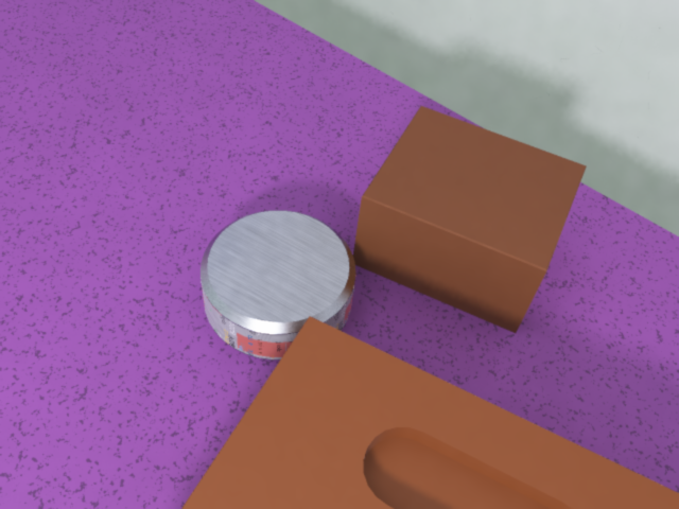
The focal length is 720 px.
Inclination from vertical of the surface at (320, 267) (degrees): 90
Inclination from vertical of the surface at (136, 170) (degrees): 90
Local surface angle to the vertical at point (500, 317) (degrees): 0
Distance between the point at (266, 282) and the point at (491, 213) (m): 0.127
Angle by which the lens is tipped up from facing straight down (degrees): 39
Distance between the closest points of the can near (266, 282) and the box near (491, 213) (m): 0.009
